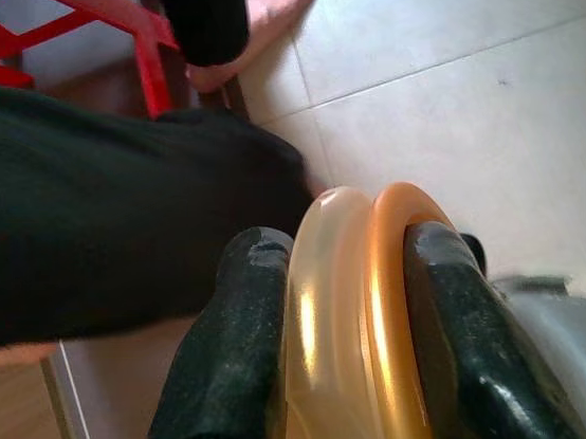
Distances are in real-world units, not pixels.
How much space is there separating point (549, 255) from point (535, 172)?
0.120m

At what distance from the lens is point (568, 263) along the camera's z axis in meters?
0.585

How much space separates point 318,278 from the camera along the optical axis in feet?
0.262

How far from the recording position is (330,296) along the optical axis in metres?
0.077

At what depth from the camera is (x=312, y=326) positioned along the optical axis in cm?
7.4

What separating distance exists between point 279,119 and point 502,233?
38.4 centimetres

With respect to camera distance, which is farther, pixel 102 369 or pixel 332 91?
pixel 102 369

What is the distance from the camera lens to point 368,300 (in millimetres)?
76

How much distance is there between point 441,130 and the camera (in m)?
0.626

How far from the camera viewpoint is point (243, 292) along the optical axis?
0.227 feet

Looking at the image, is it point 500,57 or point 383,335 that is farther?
point 500,57

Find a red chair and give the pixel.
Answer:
[89, 1]

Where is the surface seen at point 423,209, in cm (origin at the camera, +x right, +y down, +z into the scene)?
(3.4, -0.2, 10.8)

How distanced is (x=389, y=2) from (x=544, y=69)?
0.245 meters

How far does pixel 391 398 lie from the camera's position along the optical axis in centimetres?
6.7

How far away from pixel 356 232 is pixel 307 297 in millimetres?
23

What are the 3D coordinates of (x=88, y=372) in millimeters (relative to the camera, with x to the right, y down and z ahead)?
(-395, 297, 835)

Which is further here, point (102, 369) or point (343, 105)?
point (102, 369)
